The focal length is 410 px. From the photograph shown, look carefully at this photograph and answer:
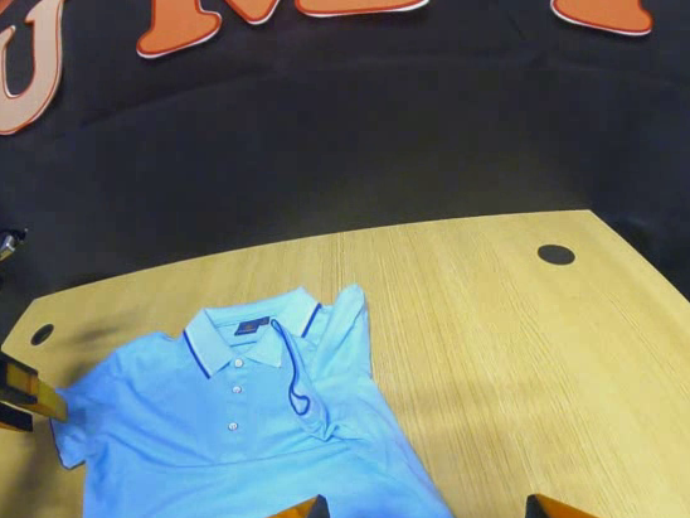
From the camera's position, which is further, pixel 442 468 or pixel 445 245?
pixel 445 245

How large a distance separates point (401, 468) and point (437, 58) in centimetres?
48.3

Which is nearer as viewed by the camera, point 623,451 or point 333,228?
point 623,451

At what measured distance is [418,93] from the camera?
0.460 metres

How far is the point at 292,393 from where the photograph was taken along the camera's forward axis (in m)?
0.319

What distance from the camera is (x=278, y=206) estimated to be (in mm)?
577

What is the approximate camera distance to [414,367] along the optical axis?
354mm

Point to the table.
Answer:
(594, 373)

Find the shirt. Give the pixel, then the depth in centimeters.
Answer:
(256,474), 26.8 centimeters

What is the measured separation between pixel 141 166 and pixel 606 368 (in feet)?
2.069

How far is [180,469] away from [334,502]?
139 mm

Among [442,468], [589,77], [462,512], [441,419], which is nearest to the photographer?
[462,512]

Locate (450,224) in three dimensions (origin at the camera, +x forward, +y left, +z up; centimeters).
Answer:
(60.8, -15.9, 6.2)

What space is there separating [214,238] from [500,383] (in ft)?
1.554

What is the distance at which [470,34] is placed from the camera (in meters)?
0.395

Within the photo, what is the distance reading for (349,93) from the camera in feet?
1.510

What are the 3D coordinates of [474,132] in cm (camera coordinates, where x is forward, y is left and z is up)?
(50.2, -16.2, 19.9)

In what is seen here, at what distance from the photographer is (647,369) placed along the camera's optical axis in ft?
0.966

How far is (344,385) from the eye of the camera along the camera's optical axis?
33.4cm
